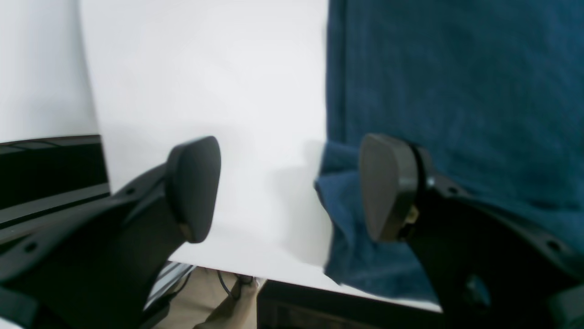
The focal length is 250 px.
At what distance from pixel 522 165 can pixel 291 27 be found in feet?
0.680

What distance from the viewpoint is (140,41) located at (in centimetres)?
27.0

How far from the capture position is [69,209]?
87.1 cm

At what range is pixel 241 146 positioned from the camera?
0.826 feet

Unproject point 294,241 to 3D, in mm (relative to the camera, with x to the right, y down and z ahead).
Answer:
(-2, 74, 247)

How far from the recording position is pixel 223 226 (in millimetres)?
272

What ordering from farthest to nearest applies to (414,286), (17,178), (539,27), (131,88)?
(17,178) → (131,88) → (414,286) → (539,27)

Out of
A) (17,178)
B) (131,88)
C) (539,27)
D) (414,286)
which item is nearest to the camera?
(539,27)

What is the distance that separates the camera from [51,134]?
0.413 m

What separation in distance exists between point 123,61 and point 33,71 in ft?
0.731

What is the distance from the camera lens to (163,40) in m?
0.262

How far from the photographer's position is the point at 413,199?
0.074 meters

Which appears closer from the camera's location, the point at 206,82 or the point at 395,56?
the point at 395,56

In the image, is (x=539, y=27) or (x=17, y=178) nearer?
(x=539, y=27)

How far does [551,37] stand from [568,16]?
1.4 cm

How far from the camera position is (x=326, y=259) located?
0.783 ft

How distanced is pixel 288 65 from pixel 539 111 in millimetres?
188

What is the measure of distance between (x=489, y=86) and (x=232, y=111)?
21.5cm

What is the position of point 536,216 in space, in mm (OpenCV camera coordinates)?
(171, 35, 174)

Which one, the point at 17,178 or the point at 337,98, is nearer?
the point at 337,98

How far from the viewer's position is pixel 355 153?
8.33 inches

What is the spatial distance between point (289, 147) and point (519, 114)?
17.5 centimetres

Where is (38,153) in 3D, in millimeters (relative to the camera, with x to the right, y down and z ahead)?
(-950, -51, 893)
